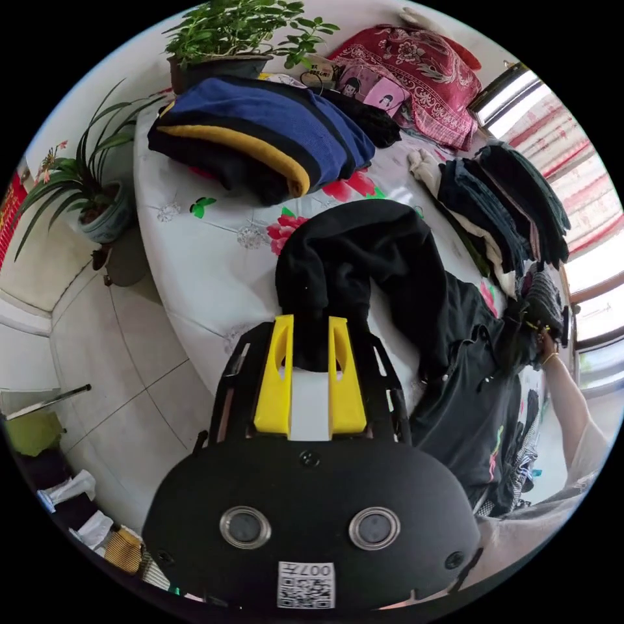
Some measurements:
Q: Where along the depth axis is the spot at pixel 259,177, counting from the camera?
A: I'd say 20.4 centimetres.
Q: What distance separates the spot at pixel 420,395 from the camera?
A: About 27.8 centimetres from the camera.
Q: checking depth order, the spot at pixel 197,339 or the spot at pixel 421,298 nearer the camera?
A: Closer: the spot at pixel 197,339
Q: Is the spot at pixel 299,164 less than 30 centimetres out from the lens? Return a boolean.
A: true
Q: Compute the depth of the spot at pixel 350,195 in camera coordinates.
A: I'd say 32.2 centimetres.
